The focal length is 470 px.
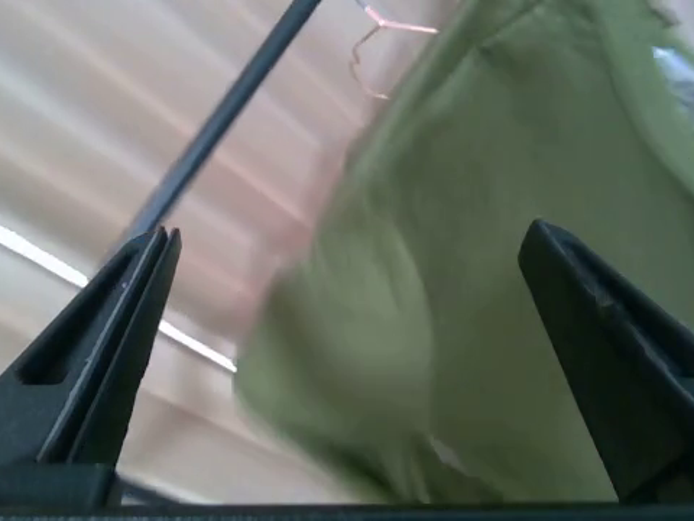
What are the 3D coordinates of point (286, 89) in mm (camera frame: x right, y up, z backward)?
(-97, 276, -758)

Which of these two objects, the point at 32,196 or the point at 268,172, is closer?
the point at 32,196

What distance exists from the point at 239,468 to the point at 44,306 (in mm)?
464

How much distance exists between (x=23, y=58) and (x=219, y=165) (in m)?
0.29

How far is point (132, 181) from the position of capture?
2.233 ft

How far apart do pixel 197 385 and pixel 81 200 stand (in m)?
0.35

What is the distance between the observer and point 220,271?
30.75 inches

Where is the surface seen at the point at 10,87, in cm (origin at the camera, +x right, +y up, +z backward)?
(-43.8, 22.6, -58.5)

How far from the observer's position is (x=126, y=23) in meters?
0.63

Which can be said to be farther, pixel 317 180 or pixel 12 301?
pixel 317 180

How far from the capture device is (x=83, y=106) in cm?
62.8

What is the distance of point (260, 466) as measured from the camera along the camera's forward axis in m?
0.91

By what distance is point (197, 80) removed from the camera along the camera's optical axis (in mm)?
692

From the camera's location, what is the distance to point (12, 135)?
1.955ft

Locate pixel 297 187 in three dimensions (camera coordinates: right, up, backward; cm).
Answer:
(-8.7, 12.5, -81.0)

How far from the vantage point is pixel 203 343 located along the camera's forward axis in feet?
2.52

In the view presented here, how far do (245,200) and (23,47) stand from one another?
1.184 feet

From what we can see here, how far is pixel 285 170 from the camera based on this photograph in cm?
79.1

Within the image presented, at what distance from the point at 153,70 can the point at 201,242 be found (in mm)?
264

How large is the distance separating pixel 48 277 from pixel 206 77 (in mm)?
370
